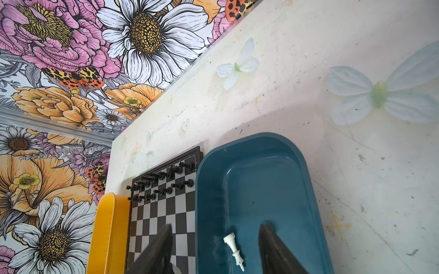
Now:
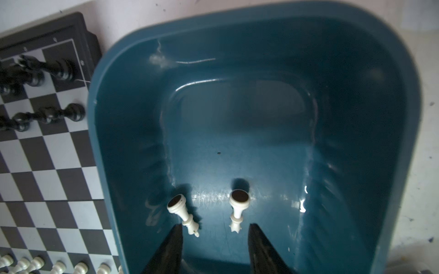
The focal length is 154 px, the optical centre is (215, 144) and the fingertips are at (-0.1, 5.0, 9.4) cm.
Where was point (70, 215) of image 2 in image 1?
[174, 244]
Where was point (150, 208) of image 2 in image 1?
[215, 244]
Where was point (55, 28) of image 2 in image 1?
[190, 152]
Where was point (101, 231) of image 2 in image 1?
[187, 258]
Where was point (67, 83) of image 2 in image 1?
[189, 171]
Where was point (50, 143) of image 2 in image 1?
[176, 199]
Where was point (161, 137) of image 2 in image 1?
[223, 193]
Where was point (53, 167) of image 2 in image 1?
[175, 212]
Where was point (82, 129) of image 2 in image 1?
[191, 191]
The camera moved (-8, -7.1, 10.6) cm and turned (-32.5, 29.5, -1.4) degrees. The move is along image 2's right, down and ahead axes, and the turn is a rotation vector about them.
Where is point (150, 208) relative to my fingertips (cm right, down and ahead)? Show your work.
In image 1: (215, 244)
Lens distortion: small, but non-square pixels can throw off triangulation
Estimated depth ~ 14.2 cm
Right of the camera ~ -6.0 cm
Down from the camera ~ 5.5 cm
From the fingertips = (right, down, depth) - fingertips = (-6.0, 5.5, 14.2) - (-0.1, 5.0, 9.4) = (-5.9, 0.5, 4.8) cm
Between the fingers? no
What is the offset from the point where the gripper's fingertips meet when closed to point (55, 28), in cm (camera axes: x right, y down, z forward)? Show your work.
In image 1: (190, 152)
Lens distortion: small
Without the rotation = (190, 152) rotated by (32.5, -29.5, 1.4) degrees = (75, 39)
Disparity in x = 75 - 55 = 20 px
Pixels from centre = 75 - 215 = -140 px
Depth = (focal length * move right - pixels from centre * move ahead) / disparity = (154 * (-8) - (-140) * 10.6) / 20 = (-1232 - (-1484)) / 20 = 252 / 20 = 12.6 cm
Right of the camera ~ -13.0 cm
Down from the camera ~ -9.0 cm
From the fingertips = (right, down, depth) - fingertips = (-13.0, -9.0, 12.6) - (-0.1, 5.0, 9.4) = (-12.9, -14.0, 3.2) cm
Between the fingers? no
